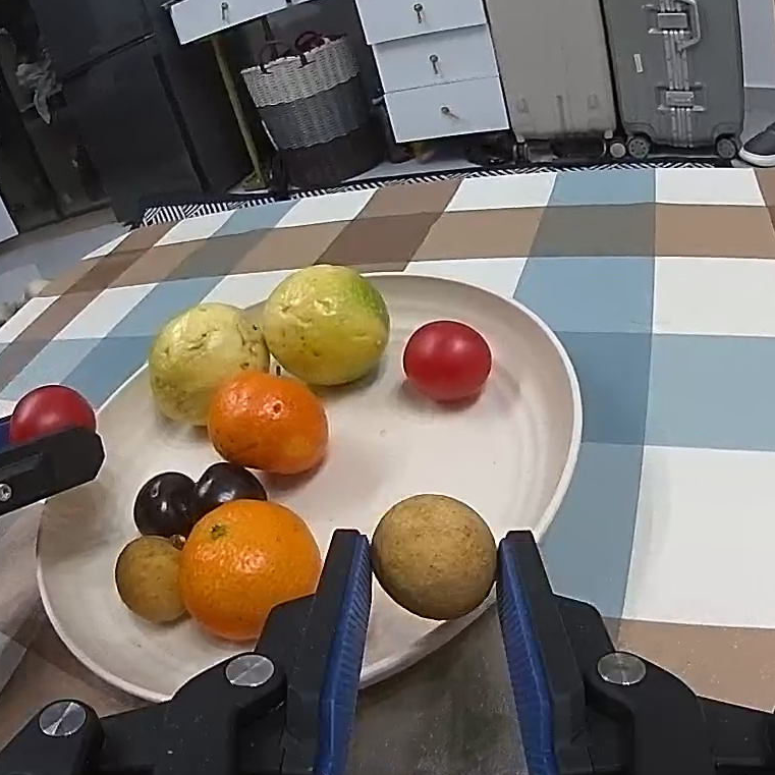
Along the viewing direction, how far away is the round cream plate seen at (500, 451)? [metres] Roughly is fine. 0.21 metres
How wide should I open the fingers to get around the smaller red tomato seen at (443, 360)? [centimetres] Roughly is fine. 3 centimetres
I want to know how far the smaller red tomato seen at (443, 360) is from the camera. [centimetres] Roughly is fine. 22 centimetres
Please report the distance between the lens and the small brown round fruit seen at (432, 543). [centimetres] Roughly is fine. 12 centimetres
